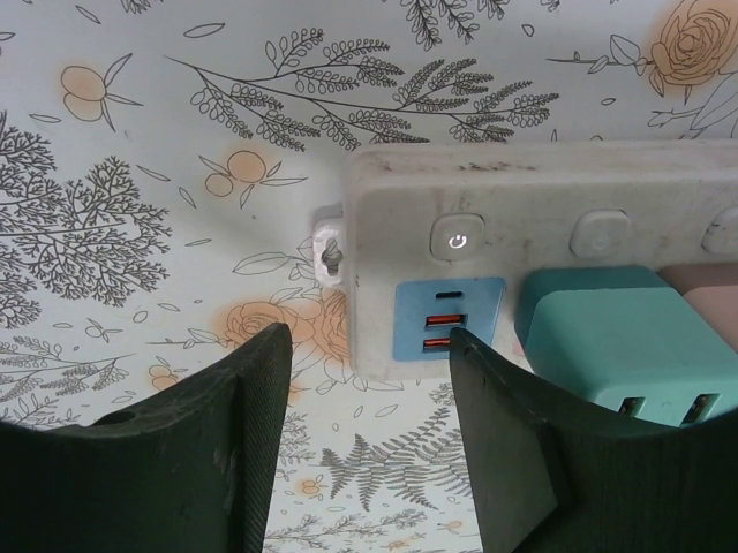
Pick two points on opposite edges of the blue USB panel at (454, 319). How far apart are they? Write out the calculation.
Real size ≈ 3.4 cm
Edge pixels: (394, 322), (497, 318)
Size in the image = √((497 − 394)² + (322 − 318)²) = 103 px
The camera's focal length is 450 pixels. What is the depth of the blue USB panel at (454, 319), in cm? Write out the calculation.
Depth = focal length × real size ÷ size in the image = 450 × 3.4 ÷ 103 = 14.9 cm
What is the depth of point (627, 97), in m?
0.140
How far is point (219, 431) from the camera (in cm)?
8.1
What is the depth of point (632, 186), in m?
0.123
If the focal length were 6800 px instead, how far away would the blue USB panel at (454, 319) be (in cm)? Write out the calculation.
Depth = focal length × real size ÷ size in the image = 6800 × 3.4 ÷ 103 = 224.5 cm
